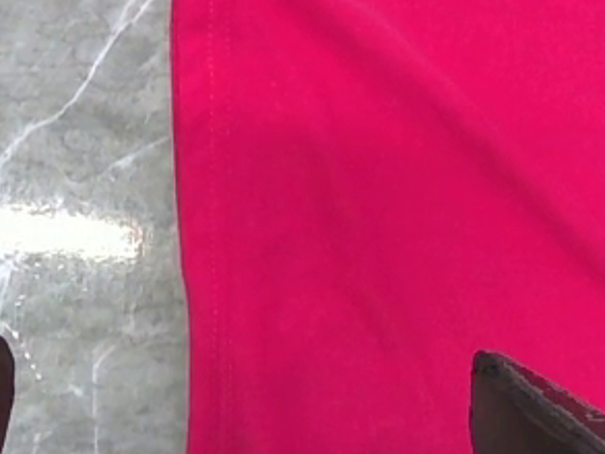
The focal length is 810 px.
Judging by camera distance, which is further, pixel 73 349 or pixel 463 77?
pixel 463 77

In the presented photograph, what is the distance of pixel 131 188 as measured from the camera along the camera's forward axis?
0.31 m

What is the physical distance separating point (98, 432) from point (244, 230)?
94 millimetres

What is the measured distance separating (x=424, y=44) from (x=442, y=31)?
10 mm

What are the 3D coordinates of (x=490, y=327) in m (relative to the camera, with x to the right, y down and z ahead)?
(0.076, 0.041, 0.329)

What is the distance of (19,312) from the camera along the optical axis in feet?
0.96

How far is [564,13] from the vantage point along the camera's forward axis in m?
0.35

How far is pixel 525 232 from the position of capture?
13.23 inches

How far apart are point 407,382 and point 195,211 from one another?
107 mm

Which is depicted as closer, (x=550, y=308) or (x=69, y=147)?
(x=69, y=147)

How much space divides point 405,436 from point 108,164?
0.16 meters

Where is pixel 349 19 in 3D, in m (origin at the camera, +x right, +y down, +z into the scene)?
(0.019, -0.082, 0.328)

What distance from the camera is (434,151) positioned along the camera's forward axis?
1.086ft

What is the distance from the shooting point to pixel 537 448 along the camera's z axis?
0.11 meters

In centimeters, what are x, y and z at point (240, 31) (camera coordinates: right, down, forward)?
(-2.4, -7.6, 31.9)

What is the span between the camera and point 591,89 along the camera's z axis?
35.0 cm

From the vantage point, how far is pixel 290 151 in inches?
12.54

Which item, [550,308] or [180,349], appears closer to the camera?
[180,349]

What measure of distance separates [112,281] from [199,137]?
2.53 inches

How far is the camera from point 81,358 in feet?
0.97

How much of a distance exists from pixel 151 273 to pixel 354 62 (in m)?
0.12
